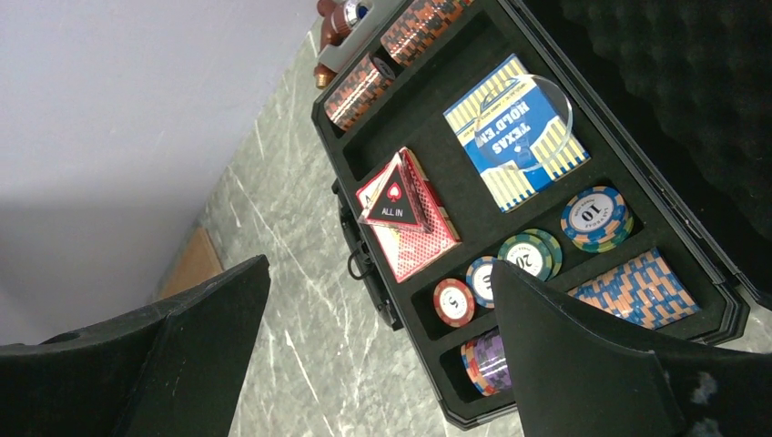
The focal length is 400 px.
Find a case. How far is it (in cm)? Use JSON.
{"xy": [693, 222], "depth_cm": 21.0}
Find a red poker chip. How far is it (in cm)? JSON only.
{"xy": [454, 299], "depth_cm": 32.1}
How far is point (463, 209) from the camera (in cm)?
29.8
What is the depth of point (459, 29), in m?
0.305
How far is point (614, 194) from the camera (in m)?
0.239
